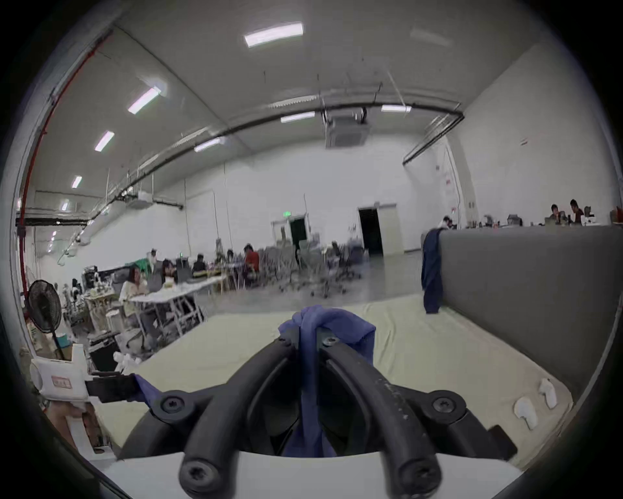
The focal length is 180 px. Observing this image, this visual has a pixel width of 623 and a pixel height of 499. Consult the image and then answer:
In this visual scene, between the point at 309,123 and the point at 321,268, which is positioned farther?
the point at 309,123

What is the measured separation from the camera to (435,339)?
71.7cm

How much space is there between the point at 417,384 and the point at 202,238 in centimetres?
930.5

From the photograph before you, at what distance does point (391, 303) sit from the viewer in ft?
4.401

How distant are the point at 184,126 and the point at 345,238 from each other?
23.285ft

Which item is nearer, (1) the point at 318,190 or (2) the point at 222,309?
(2) the point at 222,309

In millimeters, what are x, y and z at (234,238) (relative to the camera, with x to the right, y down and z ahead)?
(-3439, -516, 7707)

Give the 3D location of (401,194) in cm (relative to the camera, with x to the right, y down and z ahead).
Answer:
(377.8, -234.5, 694.2)

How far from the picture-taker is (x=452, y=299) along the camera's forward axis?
93.3 centimetres

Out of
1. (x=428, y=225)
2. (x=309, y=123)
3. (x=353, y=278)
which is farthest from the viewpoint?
(x=428, y=225)

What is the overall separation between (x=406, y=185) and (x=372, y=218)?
209.5cm

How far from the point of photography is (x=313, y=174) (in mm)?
7241

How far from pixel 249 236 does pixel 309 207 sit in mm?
2860

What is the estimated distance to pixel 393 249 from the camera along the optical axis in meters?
7.171

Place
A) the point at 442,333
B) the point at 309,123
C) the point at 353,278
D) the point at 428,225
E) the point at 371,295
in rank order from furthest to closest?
the point at 428,225 > the point at 309,123 > the point at 353,278 > the point at 371,295 > the point at 442,333

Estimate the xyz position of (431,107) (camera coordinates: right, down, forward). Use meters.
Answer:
(2.774, -3.308, 2.800)

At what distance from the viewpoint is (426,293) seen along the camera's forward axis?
3.565 feet

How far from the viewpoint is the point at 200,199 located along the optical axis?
7733 mm

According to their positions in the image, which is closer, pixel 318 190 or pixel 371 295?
pixel 371 295

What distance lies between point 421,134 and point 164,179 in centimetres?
1278.0

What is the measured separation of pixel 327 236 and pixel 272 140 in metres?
4.658

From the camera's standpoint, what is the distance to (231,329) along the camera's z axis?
125.7 centimetres

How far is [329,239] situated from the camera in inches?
290.63
